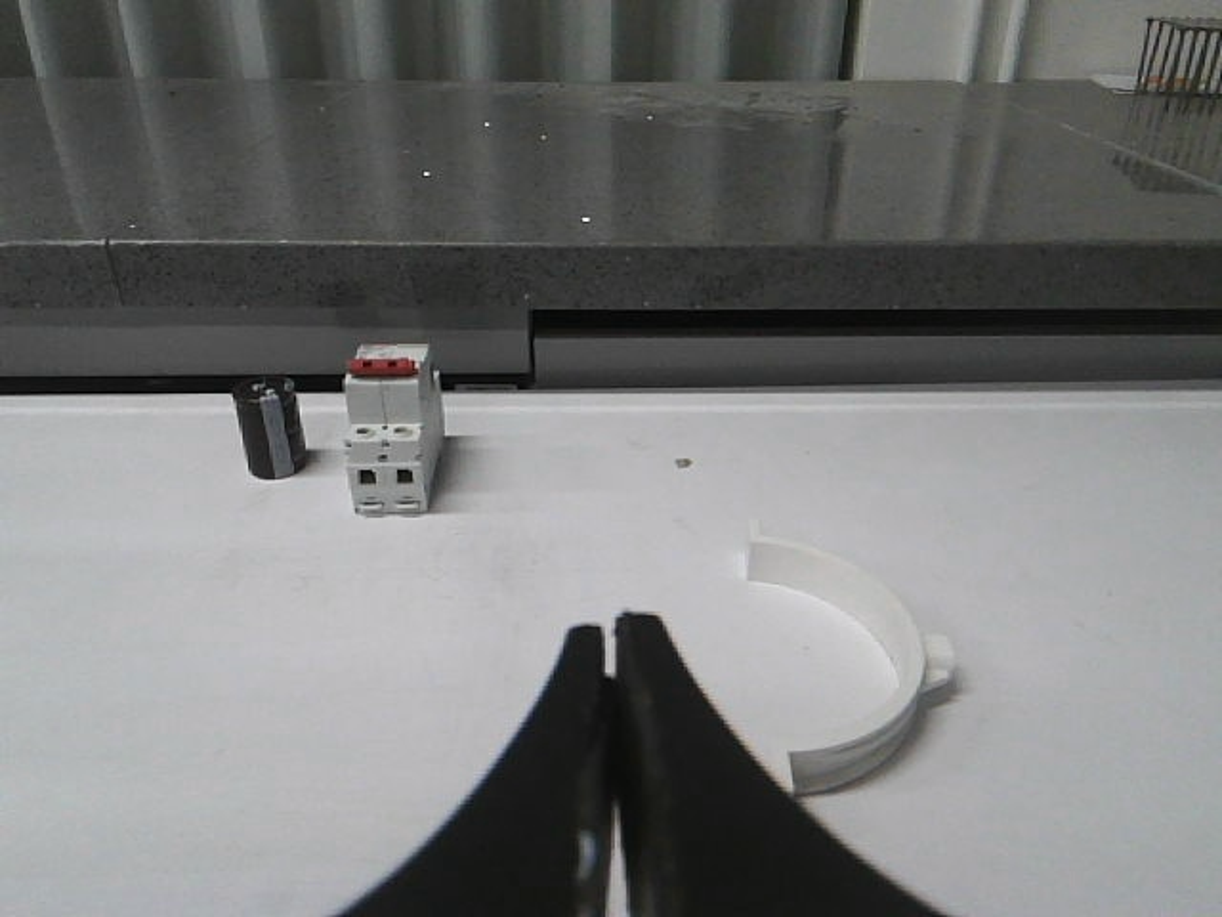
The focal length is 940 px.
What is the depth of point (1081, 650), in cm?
37.7
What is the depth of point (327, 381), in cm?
57.7
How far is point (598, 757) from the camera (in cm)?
8.4
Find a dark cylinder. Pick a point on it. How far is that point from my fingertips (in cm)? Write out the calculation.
Where the fingertips would meet: pixel (628, 694), depth ≈ 11.7 cm
Dark cylinder: pixel (264, 400), depth ≈ 47.3 cm
Forward = object depth - fingertip depth = 47.3 - 11.7 = 35.6 cm
Right of the fingertips ≈ -17.4 cm
Down from the fingertips ≈ -5.0 cm
Total distance = sqrt(forward^2 + right^2 + down^2) = sqrt(35.6^2 + (-17.4)^2 + (-5.0)^2) = 39.9 cm
